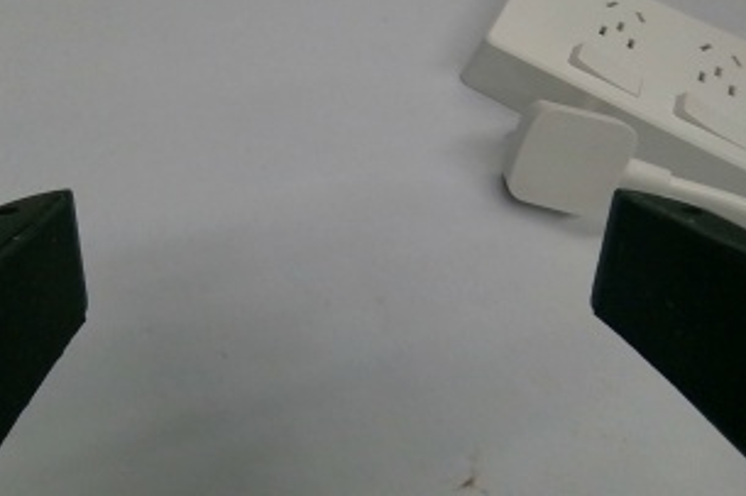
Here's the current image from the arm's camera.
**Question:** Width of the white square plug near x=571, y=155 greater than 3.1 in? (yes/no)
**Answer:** no

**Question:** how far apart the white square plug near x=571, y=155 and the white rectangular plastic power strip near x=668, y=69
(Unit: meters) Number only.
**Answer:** 0.08

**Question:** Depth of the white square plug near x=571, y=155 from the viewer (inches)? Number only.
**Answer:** 7

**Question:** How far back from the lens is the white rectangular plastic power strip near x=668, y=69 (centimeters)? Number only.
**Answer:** 22

